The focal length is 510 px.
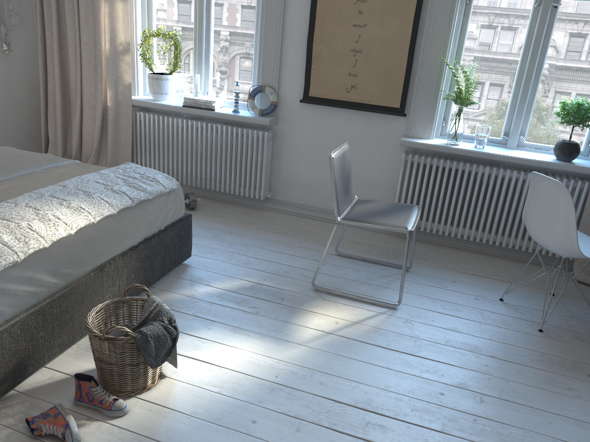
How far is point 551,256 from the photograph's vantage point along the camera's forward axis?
348 centimetres

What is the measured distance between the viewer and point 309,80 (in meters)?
3.74

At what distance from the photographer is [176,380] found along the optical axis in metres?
2.13

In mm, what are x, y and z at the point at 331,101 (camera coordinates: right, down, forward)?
(263, -940, 3726)

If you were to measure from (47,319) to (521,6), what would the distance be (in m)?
3.28

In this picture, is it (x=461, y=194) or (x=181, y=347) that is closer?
(x=181, y=347)

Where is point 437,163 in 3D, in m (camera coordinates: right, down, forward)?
(0.99, -0.47, 3.55)

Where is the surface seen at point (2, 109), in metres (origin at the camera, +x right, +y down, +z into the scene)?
(-2.42, -1.00, 4.23)

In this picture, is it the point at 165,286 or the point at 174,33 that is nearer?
the point at 165,286

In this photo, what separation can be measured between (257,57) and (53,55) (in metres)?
1.64

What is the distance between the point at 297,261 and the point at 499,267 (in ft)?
4.60

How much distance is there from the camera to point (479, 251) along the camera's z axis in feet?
12.2

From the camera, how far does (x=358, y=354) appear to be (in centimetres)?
242

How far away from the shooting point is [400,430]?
1977 millimetres

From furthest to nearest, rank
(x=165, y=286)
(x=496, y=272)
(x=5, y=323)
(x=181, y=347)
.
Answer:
(x=496, y=272) → (x=165, y=286) → (x=181, y=347) → (x=5, y=323)

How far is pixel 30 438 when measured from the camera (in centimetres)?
178

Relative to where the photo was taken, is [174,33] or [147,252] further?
[174,33]

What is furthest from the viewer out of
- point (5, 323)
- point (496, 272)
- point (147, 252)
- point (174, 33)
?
point (174, 33)

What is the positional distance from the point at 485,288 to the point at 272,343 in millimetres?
1508

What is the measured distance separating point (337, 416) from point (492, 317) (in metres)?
1.28

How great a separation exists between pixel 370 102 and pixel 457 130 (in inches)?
25.3

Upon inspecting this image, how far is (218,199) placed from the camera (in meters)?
4.28

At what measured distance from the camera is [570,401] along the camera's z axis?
7.31ft
